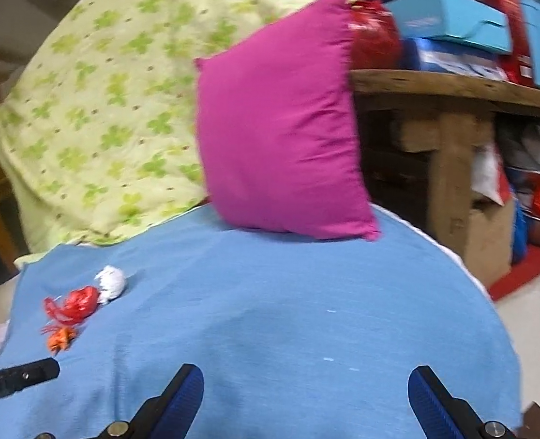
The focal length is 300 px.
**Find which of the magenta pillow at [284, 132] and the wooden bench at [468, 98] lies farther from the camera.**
The wooden bench.

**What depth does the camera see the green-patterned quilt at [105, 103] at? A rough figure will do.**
985 mm.

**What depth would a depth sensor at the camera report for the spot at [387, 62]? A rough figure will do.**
452 mm.

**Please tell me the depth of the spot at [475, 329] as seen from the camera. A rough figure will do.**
248 mm.

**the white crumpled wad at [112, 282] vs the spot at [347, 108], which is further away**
The white crumpled wad at [112, 282].

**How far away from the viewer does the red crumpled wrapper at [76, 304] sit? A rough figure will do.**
459 mm.

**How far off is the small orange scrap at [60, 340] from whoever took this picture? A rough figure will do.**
403 mm.

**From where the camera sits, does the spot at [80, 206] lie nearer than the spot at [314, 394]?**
No.

